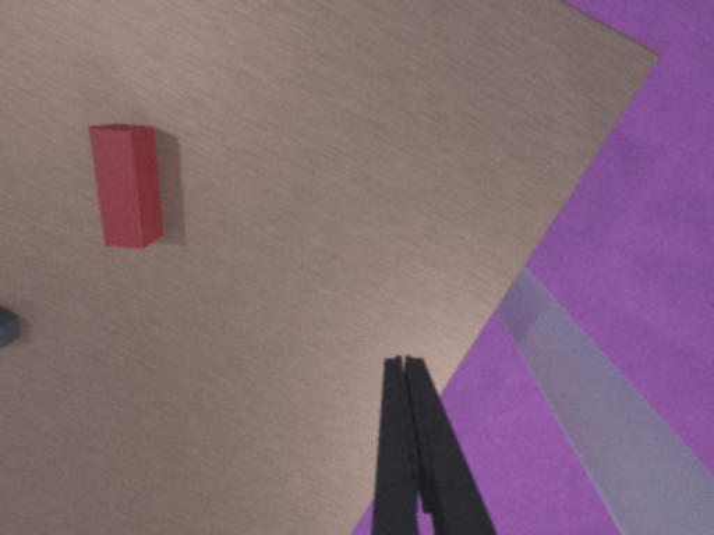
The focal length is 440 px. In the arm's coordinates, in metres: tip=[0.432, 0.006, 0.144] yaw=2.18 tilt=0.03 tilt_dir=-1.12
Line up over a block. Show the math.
Block: at (127, 184)
Where the gripper would land: (388, 225)
Error right in the image ≈ -0.131 m
Error up in the image ≈ 0.031 m
Image right, in the arm's axes = (cos(yaw), sin(yaw)) = (cos(2.18), sin(2.18)) = (-0.572, 0.820)
Image up, in the arm's axes = (-sin(yaw), cos(yaw)) = (-0.820, -0.572)
Move = error right × image right + error up × image up = -0.131 × (-0.572, 0.820) + 0.031 × (-0.820, -0.572) = (0.050, -0.125) m
Goal = tip + move = (0.432, 0.006) + (0.050, -0.125) = (0.482, -0.119) m
Length of the move = √(0.050² + (-0.125)²) = 0.135 m
Lined up already (within 0.02 m)? 0.135 ≥ 0.02, so no
